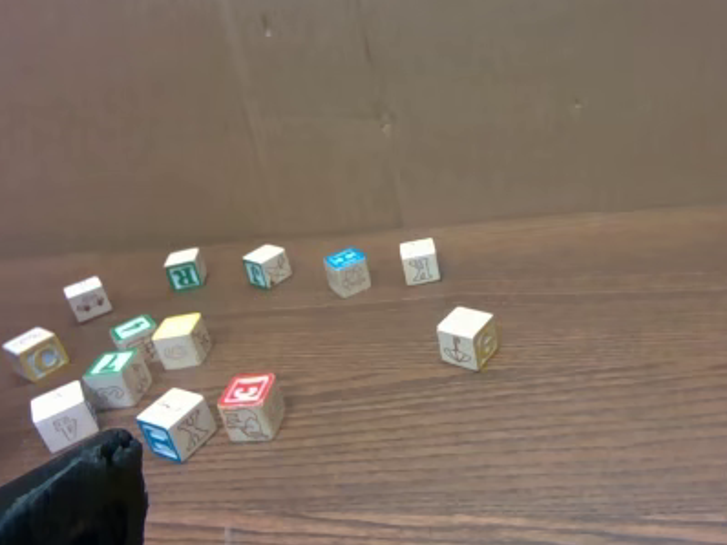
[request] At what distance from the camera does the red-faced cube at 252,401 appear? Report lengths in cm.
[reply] 36.6 cm
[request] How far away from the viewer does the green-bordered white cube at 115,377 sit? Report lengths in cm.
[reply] 41.7 cm
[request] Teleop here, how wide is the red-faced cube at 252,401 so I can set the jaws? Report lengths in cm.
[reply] 3.9 cm
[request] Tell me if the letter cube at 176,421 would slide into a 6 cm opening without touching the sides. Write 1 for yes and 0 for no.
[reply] 1
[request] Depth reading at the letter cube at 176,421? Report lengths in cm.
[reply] 36.0 cm
